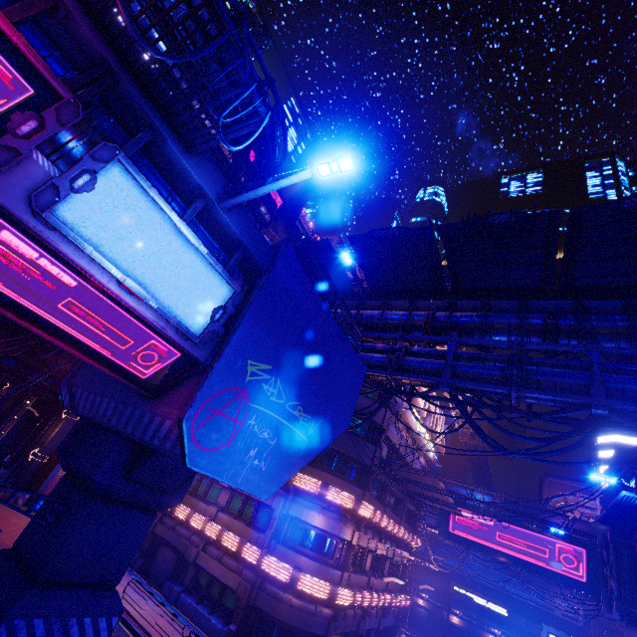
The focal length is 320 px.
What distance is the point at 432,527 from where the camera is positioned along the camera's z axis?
3741cm

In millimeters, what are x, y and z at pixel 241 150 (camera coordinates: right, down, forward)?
(-1949, -4237, 8047)

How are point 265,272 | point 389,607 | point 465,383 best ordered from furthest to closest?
point 389,607, point 465,383, point 265,272

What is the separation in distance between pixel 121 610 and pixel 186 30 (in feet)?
67.7

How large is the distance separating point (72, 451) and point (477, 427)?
1418cm

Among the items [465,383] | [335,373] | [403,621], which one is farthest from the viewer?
[403,621]

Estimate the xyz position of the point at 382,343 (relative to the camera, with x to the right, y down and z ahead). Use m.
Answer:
(3.57, 1.41, 17.73)

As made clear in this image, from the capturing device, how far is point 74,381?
9.65 metres

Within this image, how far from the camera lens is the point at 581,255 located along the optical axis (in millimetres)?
12227

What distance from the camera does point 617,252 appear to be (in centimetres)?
1164

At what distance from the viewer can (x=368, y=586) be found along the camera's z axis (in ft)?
75.2

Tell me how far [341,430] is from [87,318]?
9.36 meters

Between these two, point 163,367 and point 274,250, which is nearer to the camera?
point 163,367

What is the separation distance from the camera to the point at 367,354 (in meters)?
16.7

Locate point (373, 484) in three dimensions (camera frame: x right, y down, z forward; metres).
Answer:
(4.38, 13.14, 25.25)

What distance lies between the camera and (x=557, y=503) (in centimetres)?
5234

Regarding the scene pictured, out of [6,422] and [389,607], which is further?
[6,422]

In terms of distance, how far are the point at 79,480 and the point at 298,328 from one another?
720 centimetres

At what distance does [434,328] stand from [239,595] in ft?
61.7

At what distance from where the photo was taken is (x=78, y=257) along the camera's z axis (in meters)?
5.20

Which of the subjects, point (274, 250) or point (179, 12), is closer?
point (274, 250)

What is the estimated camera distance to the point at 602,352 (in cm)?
1195

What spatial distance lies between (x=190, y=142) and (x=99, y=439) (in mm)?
8110
